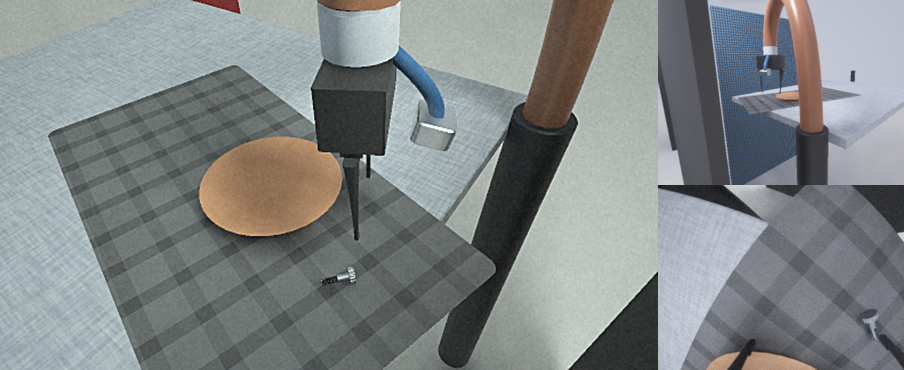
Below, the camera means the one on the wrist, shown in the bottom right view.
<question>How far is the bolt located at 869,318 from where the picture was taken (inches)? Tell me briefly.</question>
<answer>The camera sees the bolt located at 869,318 at a depth of 5.0 in.</answer>
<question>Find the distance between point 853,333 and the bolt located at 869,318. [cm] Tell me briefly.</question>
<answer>The real-world distance between point 853,333 and the bolt located at 869,318 is approximately 3.4 cm.</answer>
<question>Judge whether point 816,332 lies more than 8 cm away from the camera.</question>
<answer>yep</answer>
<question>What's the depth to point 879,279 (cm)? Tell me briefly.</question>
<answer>From the viewpoint of this photo, point 879,279 is 13.7 cm away.</answer>
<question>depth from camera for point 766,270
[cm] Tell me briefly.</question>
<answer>The distance from the camera to point 766,270 is 15.0 cm.</answer>
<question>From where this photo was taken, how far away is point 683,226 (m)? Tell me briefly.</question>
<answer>The range from the camera to point 683,226 is 0.155 m.</answer>
